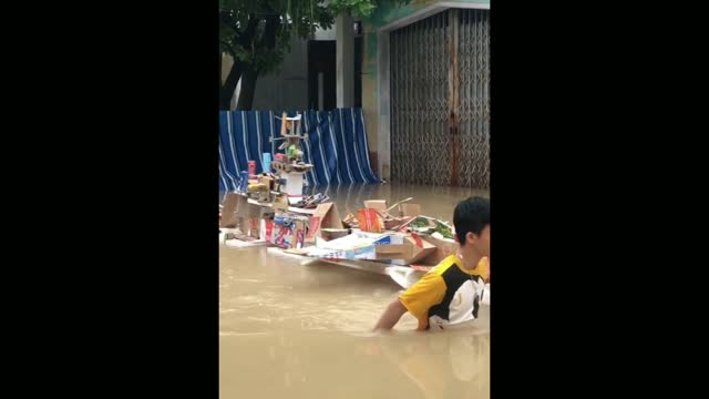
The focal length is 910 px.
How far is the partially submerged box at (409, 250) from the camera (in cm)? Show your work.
Endpoints: (375, 250), (436, 250)
True size ~ 39.6 cm
Size in pixels = 436 - 375 = 61 px
Depth = focal length * true size / size in pixels = 910 * 39.6 / 61 = 590.8 cm
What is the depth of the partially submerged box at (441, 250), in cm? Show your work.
Endpoints: (430, 259), (457, 250)
True size ~ 19.1 cm
Size in pixels = sqrt((457 - 430)**2 + (259 - 250)**2) = 28 px
Depth = focal length * true size / size in pixels = 910 * 19.1 / 28 = 620.8 cm
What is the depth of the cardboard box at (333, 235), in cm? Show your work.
Endpoints: (320, 232), (349, 232)
True size ~ 21.8 cm
Size in pixels = 349 - 320 = 29 px
Depth = focal length * true size / size in pixels = 910 * 21.8 / 29 = 684.1 cm
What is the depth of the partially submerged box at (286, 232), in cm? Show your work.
Endpoints: (261, 232), (306, 234)
True size ~ 36.5 cm
Size in pixels = sqrt((306 - 261)**2 + (234 - 232)**2) = 45 px
Depth = focal length * true size / size in pixels = 910 * 36.5 / 45 = 738.1 cm
